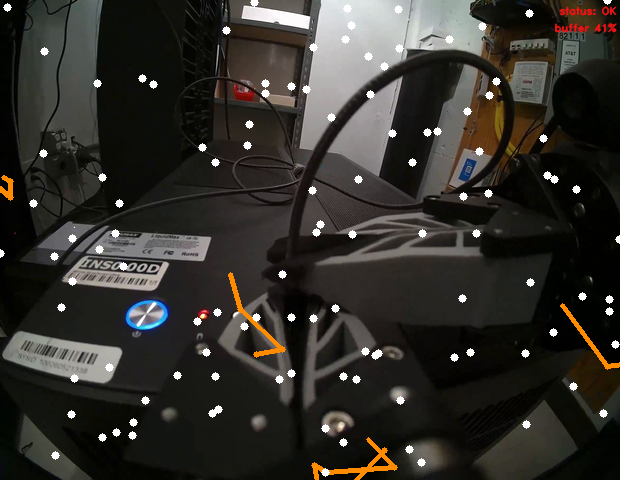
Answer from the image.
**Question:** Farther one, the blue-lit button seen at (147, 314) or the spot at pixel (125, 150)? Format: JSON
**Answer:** {"value": "spot at pixel (125, 150)"}

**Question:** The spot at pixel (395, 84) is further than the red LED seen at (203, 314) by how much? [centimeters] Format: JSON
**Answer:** {"value_cm": 145.6}

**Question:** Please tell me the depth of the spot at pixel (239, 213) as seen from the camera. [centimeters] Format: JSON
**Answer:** {"value_cm": 21.6}

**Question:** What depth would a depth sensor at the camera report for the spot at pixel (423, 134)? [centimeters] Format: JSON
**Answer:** {"value_cm": 147.7}

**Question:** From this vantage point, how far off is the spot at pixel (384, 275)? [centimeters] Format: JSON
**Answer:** {"value_cm": 7.9}

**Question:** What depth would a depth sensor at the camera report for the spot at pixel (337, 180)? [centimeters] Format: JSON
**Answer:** {"value_cm": 38.7}

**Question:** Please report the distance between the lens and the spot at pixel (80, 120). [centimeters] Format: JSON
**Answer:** {"value_cm": 107.8}

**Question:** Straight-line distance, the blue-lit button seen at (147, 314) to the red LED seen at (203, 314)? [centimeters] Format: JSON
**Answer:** {"value_cm": 2.4}

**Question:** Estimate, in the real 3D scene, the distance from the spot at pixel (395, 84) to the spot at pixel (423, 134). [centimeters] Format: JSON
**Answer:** {"value_cm": 41.3}

